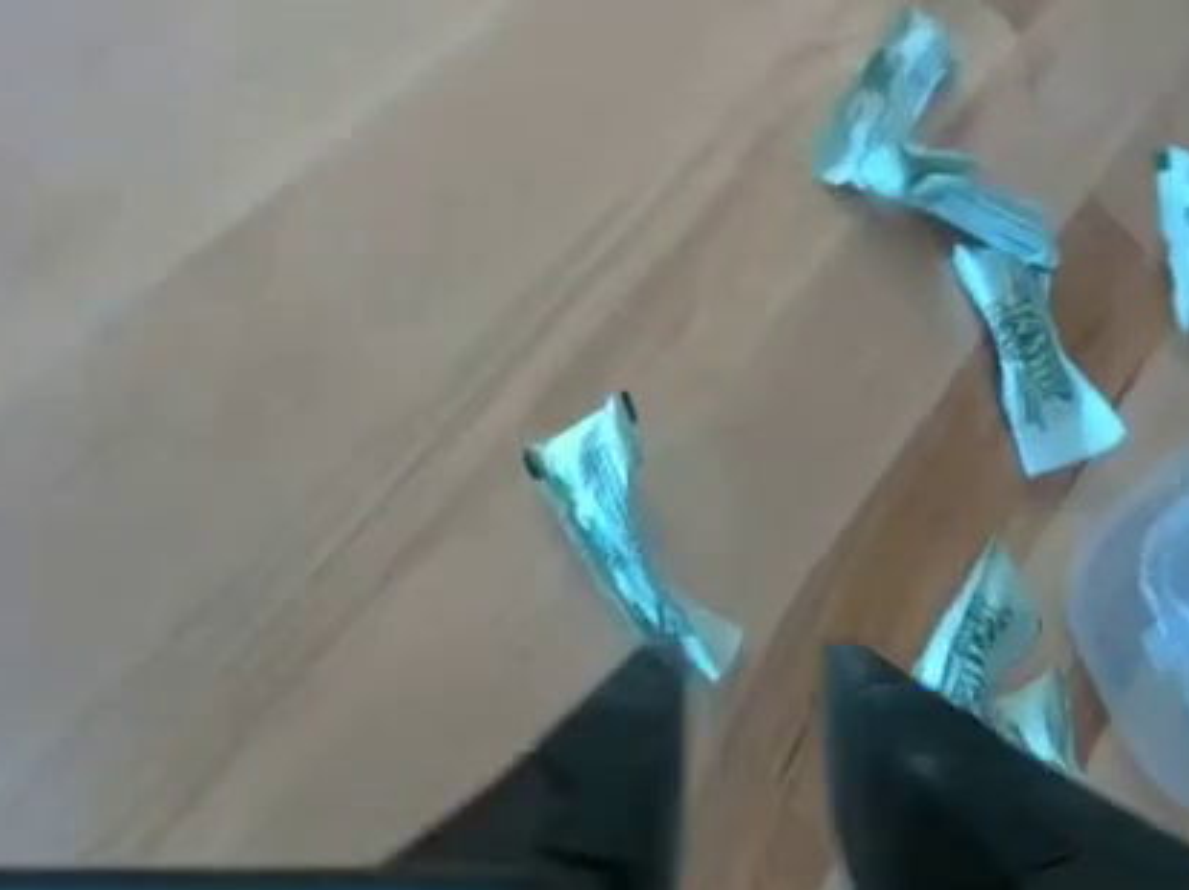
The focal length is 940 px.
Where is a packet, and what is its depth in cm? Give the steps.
Position in the image: (1060, 416)
Endpoints: (1007, 253), (1079, 463)
Size in pixels = sqrt((1079 - 1007)**2 + (463 - 253)**2) = 222 px
True size ~ 5.7 cm
Depth = focal length * true size / size in pixels = 940 * 5.7 / 222 = 24.1 cm
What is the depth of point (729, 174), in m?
0.220
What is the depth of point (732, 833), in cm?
19.4
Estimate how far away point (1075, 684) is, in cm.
23.4
